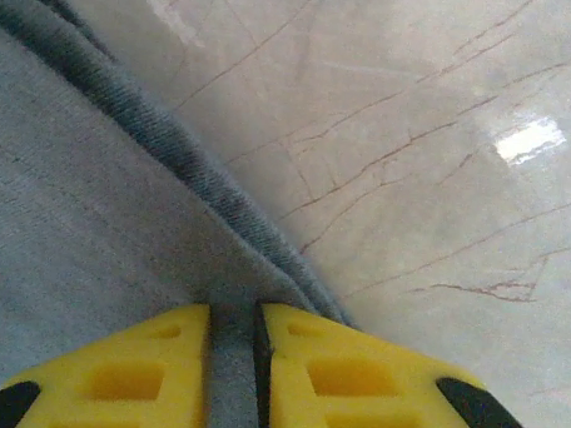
alignment offset from the tool axis to the grey cloth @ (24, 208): left by 33 millimetres, up by 29 millimetres
